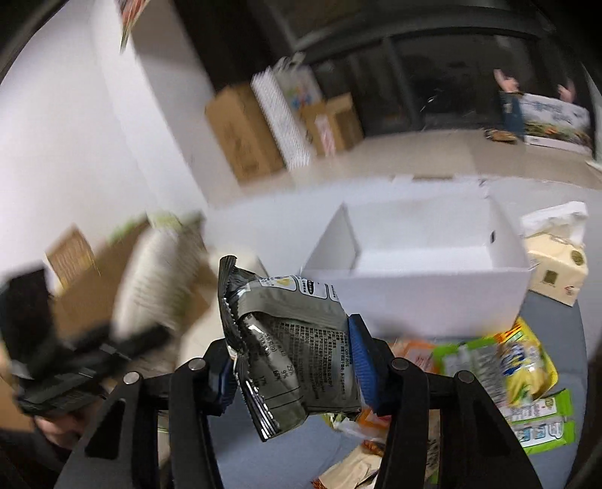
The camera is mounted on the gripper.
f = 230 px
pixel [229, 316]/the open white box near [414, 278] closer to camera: pixel [229, 316]
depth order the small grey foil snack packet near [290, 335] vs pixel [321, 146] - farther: pixel [321, 146]
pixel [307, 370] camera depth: 0.103 meters
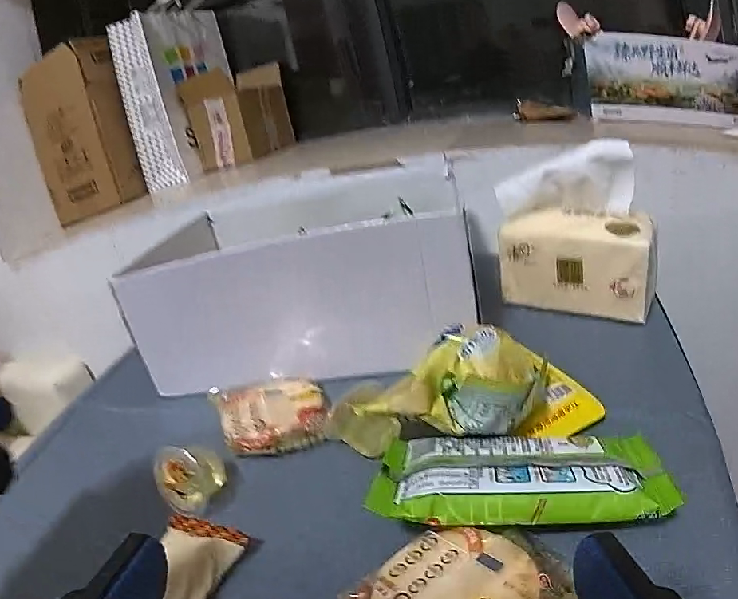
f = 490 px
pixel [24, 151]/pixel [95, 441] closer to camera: pixel [95, 441]
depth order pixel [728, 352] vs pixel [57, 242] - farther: pixel [57, 242]
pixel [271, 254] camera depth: 0.344 meters
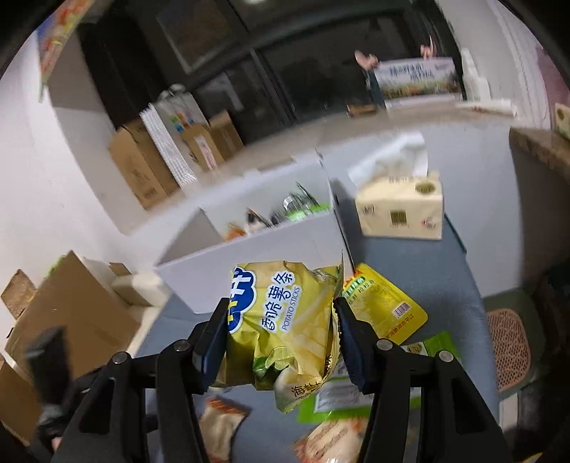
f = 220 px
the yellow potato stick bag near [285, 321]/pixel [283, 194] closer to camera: the yellow potato stick bag near [285, 321]
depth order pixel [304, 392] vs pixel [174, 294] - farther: pixel [174, 294]
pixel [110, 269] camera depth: 1.137 meters
